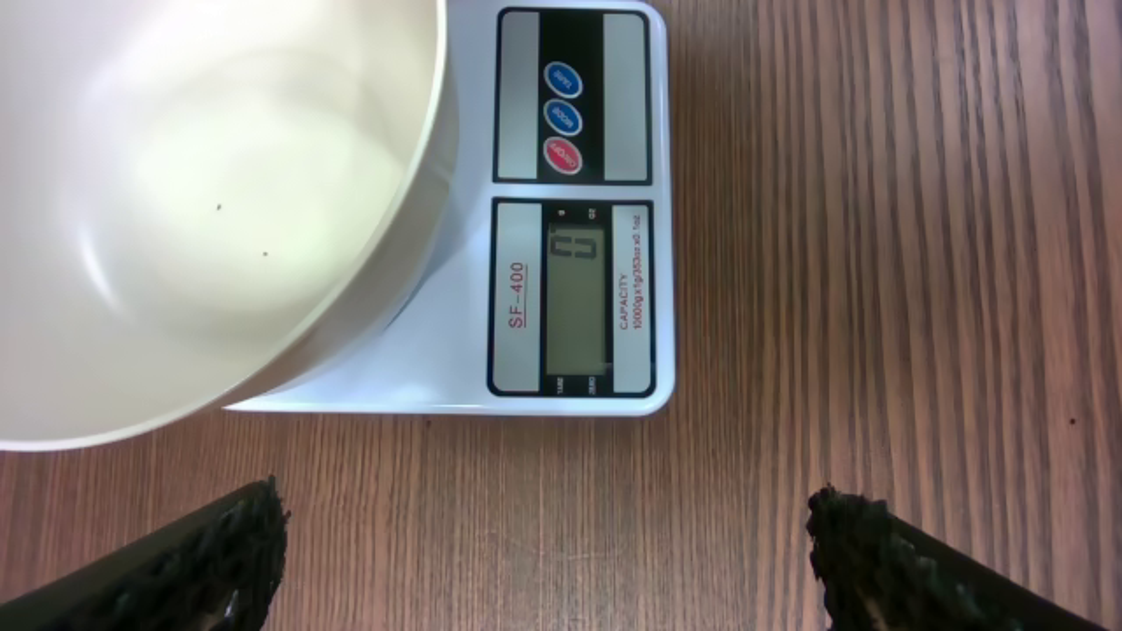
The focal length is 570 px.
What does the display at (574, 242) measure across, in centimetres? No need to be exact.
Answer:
It measures about 2 cm.
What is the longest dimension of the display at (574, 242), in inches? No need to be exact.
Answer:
It's 2 in long.
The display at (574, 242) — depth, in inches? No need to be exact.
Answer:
8 in or so.
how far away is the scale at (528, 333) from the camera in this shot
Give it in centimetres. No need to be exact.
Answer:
Its depth is about 19 cm.
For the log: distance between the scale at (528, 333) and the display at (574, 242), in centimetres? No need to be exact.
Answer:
3 cm or so.
